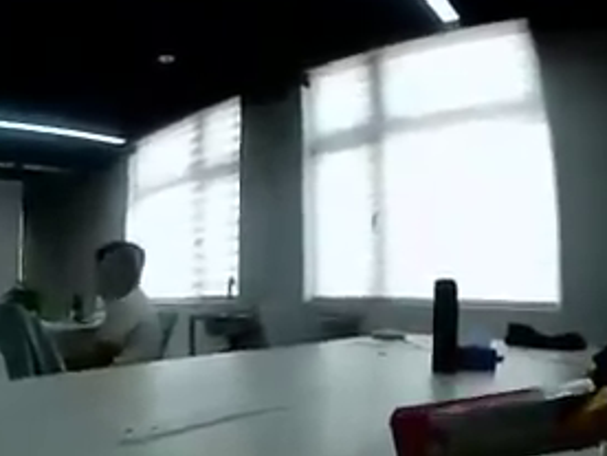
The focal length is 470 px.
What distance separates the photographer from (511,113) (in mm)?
2547

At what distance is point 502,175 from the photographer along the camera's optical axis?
2.552m

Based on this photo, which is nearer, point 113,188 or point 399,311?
point 399,311

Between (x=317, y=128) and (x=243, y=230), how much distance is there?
99.1cm

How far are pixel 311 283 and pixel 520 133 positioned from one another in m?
1.731

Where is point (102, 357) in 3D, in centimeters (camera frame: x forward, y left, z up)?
(192.7, 92.0, -55.5)

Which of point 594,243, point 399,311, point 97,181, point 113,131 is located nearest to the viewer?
point 594,243

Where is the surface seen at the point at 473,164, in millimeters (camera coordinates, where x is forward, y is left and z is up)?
(2670, -1007, 421)

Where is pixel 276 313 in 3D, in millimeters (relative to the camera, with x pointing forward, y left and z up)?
(3401, 204, -631)

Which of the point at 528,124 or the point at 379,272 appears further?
the point at 379,272

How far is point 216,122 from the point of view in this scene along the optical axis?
408.9 centimetres

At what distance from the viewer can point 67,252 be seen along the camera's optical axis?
5.473m

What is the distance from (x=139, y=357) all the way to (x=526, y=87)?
256.6 centimetres

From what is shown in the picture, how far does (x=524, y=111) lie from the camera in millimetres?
2491

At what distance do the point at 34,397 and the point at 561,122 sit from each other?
2.685 metres

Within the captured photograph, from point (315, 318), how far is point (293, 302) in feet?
0.770

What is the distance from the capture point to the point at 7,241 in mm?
5180

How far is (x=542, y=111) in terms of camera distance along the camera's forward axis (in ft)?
7.944

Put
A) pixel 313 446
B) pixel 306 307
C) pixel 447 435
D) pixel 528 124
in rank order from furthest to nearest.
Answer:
pixel 306 307 → pixel 528 124 → pixel 313 446 → pixel 447 435

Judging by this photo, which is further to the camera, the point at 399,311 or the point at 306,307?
the point at 306,307

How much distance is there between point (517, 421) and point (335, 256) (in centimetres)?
296.0

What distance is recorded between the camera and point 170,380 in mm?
921

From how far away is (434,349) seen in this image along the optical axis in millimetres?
1087
